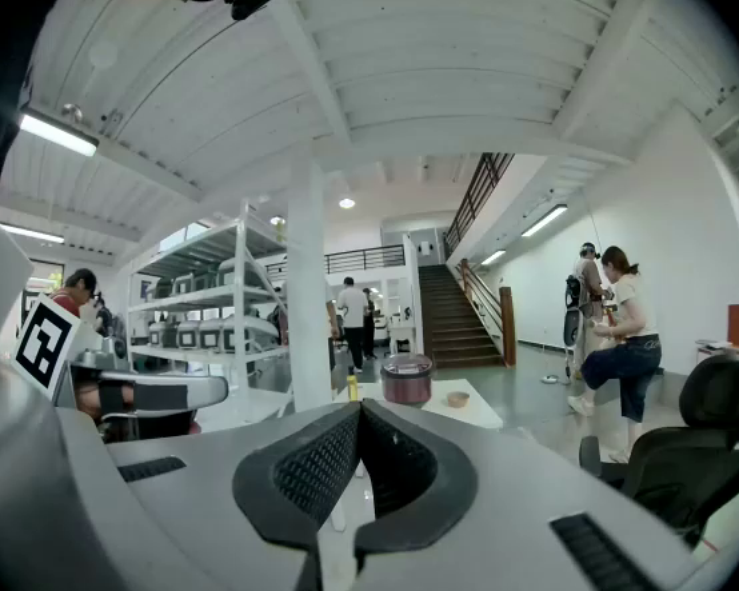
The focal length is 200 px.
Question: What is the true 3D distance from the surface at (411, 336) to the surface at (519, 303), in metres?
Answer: 3.183m

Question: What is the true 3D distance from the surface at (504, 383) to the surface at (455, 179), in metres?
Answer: 7.777m

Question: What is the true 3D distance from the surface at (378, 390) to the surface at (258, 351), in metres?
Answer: 0.804m

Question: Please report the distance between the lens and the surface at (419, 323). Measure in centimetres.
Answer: The depth is 319.9cm.

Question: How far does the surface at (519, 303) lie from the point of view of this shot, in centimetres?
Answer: Its depth is about 435.2cm.

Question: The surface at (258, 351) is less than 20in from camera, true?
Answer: no

